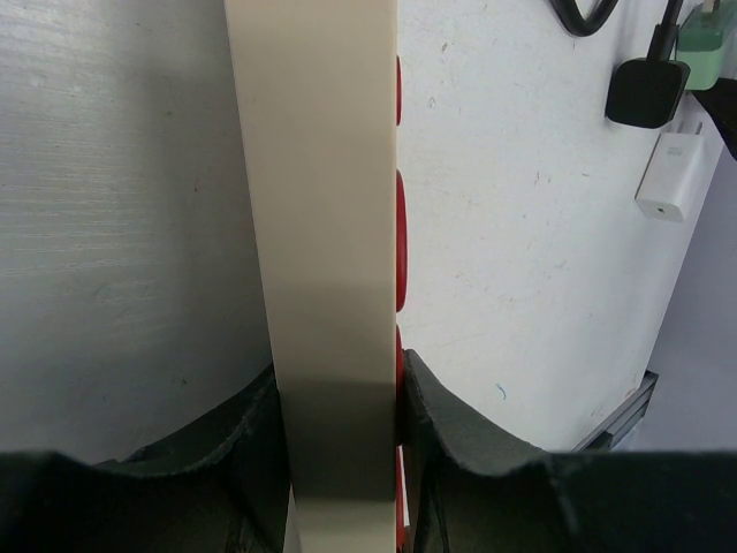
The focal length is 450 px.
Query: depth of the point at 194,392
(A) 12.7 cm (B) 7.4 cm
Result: (A) 12.7 cm
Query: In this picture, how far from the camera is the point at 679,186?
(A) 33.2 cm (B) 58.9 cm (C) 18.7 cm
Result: (A) 33.2 cm
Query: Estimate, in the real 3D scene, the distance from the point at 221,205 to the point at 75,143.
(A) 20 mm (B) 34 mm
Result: (B) 34 mm
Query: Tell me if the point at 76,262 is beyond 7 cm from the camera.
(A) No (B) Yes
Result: (B) Yes
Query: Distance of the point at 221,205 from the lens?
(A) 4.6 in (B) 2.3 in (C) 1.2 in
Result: (A) 4.6 in
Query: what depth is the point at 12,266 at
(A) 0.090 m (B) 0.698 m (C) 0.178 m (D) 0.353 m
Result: (A) 0.090 m
